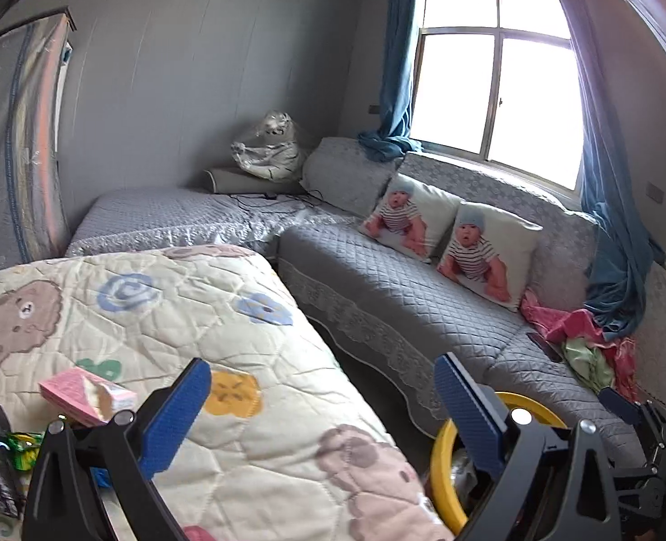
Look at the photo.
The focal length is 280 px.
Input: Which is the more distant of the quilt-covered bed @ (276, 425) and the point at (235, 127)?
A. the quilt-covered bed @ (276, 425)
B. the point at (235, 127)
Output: B.
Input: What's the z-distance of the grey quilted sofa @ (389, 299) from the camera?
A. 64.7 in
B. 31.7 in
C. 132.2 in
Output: B.
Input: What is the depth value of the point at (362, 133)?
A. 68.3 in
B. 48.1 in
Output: A.
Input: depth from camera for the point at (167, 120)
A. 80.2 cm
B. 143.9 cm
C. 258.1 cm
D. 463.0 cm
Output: B.
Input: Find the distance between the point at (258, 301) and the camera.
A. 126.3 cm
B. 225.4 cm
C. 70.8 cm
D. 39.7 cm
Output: D.
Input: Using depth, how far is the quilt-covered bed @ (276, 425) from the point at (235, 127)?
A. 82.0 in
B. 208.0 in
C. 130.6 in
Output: A.
